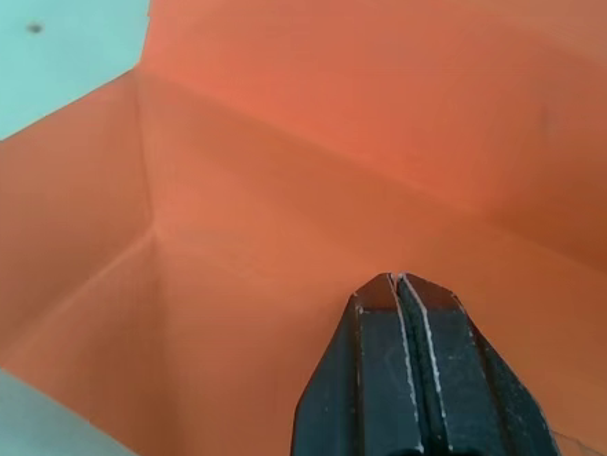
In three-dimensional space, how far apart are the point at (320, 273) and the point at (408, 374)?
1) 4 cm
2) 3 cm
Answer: 1
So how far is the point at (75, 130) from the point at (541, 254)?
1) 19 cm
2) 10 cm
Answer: 2
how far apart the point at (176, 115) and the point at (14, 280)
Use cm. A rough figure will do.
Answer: 5 cm
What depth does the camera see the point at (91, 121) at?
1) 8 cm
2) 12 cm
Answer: 2
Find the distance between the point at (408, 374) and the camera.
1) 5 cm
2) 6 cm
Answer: 2
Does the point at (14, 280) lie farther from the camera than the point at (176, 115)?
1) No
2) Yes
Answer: 1
